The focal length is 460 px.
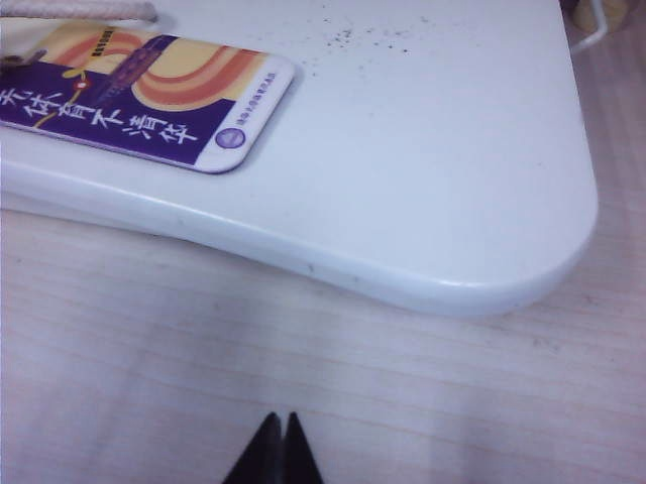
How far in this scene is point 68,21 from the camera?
0.663 feet

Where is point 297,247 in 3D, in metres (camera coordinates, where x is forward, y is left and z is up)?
(0.139, 0.010, -0.002)

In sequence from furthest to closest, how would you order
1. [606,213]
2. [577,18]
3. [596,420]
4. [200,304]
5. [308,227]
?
[577,18] > [606,213] > [200,304] > [596,420] > [308,227]

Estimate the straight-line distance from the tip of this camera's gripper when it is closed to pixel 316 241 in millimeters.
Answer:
56

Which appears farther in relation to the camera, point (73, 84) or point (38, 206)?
point (38, 206)

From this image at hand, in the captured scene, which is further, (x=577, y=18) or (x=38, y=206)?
(x=577, y=18)

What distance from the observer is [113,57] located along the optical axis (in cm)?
18.6

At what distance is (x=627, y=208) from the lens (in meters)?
0.223

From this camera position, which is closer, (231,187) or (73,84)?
(231,187)

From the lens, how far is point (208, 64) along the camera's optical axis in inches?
7.27

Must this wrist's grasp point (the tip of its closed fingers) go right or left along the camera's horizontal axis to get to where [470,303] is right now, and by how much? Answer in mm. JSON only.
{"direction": "right", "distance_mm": 49}

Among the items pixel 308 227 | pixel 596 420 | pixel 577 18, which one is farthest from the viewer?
pixel 577 18

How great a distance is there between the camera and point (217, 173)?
15.4cm

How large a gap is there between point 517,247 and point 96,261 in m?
0.172

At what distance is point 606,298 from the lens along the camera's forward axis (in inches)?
7.59

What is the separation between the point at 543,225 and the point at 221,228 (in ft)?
0.327

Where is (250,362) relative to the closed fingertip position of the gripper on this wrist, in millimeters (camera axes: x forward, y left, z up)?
(80, 21, -9)

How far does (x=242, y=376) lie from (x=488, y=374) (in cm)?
9.2

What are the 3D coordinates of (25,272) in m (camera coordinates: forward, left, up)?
(0.199, 0.131, -0.014)

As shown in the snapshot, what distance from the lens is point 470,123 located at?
17.0 centimetres

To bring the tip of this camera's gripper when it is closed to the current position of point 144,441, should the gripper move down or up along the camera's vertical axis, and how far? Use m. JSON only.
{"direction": "down", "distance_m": 0.032}

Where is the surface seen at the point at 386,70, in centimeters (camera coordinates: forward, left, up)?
(19.1, -2.4, 7.1)

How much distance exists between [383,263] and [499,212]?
0.042 metres

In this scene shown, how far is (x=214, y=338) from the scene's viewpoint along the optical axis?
18.1 centimetres

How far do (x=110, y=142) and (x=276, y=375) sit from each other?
102 millimetres

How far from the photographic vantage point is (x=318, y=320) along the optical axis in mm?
186

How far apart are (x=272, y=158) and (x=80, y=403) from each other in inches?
4.40
